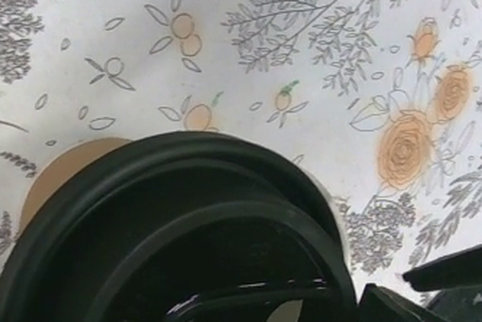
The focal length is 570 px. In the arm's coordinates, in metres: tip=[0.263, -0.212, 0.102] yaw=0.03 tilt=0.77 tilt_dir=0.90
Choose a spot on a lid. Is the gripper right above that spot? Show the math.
Lid: pixel (175, 316)
Spot straight below the gripper: (195, 297)
Offset right in the picture ≈ -0.022 m
Offset up in the picture ≈ 0.013 m (as if seen from straight overhead; perspective puts the point's pixel below the landing spot)
Picture right, in the arm's axes = (cos(yaw), sin(yaw)) = (cos(0.03), sin(0.03)) = (1.000, 0.030)
Picture up, in the arm's axes = (-sin(yaw), cos(yaw)) = (-0.030, 1.000)
Move = offset right · picture right + offset up · picture up = -0.022 · (1.000, 0.030) + 0.013 · (-0.030, 1.000) = (-0.022, 0.012) m
Target = tip + move = (0.263, -0.212) + (-0.022, 0.012) = (0.241, -0.200) m
Distance to move = √((-0.022)² + 0.012²) = 0.025 m
Lined up (within 0.02 m)? 0.025 ≥ 0.02, so no
